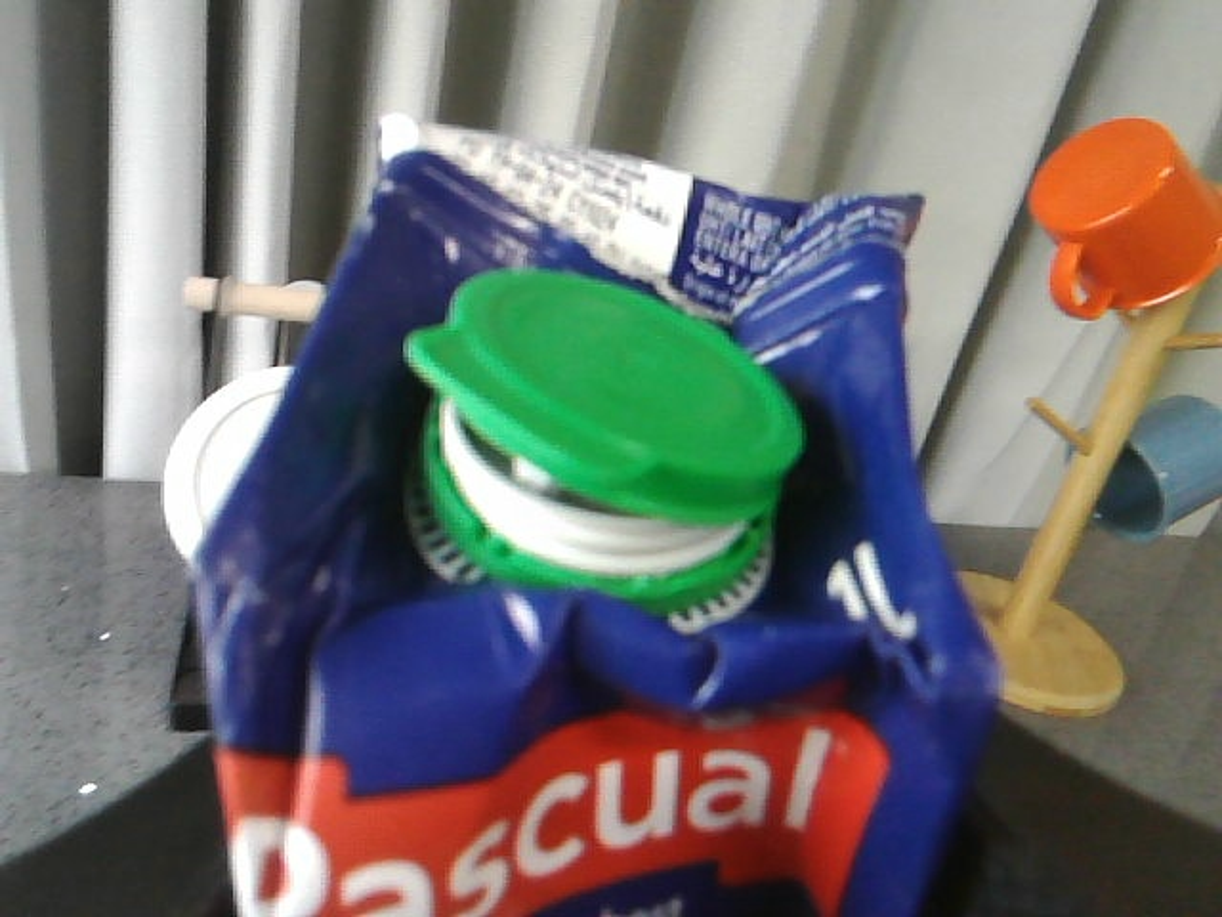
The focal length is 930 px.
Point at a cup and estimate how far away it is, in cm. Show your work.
Position in the image: (1121, 201)
Opposite edges: (1106, 124), (1150, 304)
Size in pixels = sqrt((1150 - 1106)**2 + (304 - 124)**2) = 185 px
Physical size ~ 9.1 cm
Depth = focal length * physical size / size in pixels = 930 * 9.1 / 185 = 45.7 cm
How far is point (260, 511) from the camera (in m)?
0.061
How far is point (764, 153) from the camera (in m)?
0.540
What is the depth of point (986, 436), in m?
0.715
